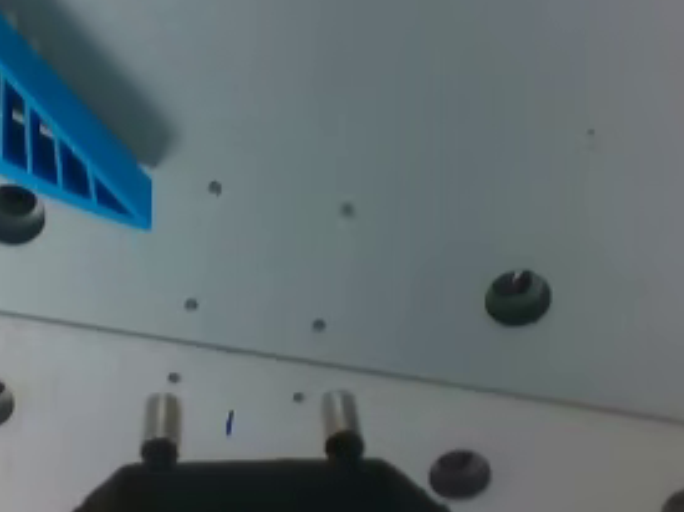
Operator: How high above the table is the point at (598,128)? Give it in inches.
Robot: 0.0
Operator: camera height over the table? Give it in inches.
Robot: 14.2
